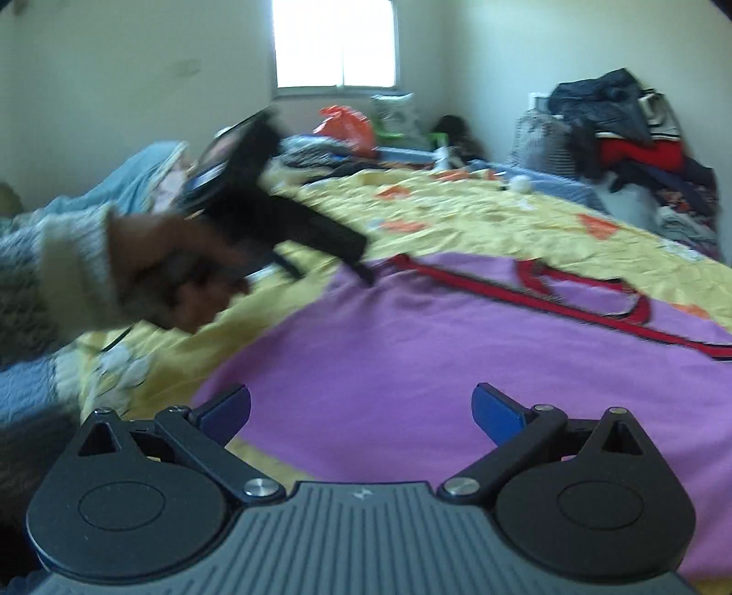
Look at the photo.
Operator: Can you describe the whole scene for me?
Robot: A purple garment with red and black trim is spread out on a yellow patterned cover, with a gripper's two dark jaws in the foreground. On the left, a hand in a knitted sleeve holds a dark, blurry device with a long jaw reaching toward the cloth. Behind are piles of clothes, an orange-red plastic bag and a bright window in a pale wall.
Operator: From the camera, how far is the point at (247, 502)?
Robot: 5 cm
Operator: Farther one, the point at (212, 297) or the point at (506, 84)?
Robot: the point at (506, 84)
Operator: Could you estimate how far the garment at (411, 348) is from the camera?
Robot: 24 cm
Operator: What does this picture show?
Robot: It shows a purple garment with red and black trim laid out on a yellow patterned cover, while a person's hand holds a dark gripper-like device over it.
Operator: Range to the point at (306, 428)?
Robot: 19 cm
